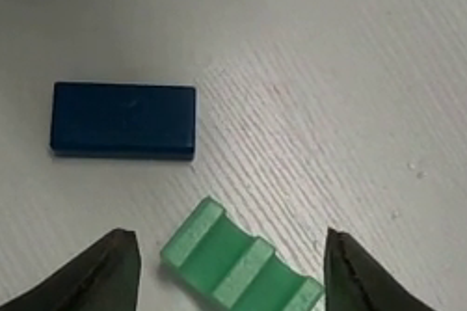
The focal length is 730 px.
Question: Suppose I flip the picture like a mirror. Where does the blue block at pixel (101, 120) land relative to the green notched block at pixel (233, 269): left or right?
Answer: right

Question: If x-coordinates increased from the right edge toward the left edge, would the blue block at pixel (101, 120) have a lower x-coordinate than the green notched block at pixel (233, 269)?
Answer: no

